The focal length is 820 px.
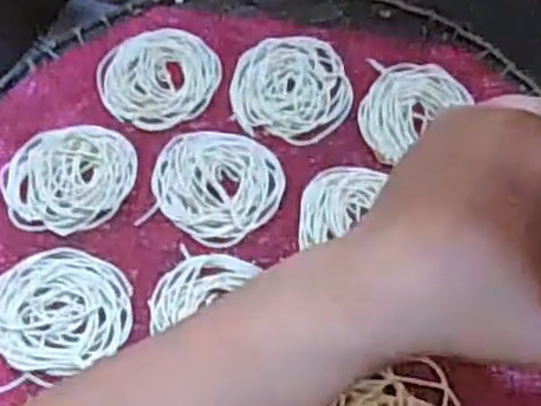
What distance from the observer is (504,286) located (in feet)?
0.79

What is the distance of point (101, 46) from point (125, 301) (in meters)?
0.18

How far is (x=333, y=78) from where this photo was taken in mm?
512

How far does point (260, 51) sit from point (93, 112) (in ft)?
0.36

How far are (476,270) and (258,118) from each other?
271mm

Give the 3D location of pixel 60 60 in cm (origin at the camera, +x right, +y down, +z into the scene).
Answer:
(-13.2, -9.0, 51.4)

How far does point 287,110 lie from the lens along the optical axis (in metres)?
0.50

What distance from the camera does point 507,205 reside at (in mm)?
237

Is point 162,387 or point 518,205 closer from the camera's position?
point 518,205

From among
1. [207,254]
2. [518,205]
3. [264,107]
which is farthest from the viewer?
[264,107]

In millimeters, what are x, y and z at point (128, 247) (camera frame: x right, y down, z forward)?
(-78, 24, 454)

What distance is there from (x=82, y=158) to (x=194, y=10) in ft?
0.44

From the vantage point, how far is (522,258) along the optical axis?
23.7 centimetres

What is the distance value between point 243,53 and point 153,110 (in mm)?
71

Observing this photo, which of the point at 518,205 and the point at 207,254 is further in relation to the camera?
the point at 207,254

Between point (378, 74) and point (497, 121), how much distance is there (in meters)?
0.27

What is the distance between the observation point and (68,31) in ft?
1.74

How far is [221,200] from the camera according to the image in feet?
1.53

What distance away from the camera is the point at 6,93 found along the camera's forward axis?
0.50m

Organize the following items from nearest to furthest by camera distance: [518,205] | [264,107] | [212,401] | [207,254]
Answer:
[518,205] → [212,401] → [207,254] → [264,107]

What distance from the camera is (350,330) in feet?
0.83

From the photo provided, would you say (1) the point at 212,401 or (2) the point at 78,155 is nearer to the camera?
(1) the point at 212,401

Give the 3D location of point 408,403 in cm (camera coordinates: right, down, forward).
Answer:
(6.7, 9.8, 40.6)
